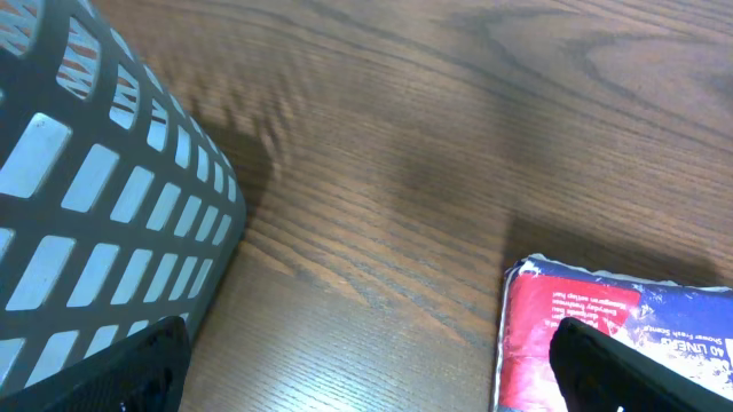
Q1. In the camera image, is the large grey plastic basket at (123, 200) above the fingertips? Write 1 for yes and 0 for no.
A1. 1

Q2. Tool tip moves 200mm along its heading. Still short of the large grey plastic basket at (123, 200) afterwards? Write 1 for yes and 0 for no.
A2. 0

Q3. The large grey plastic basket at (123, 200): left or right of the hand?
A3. left

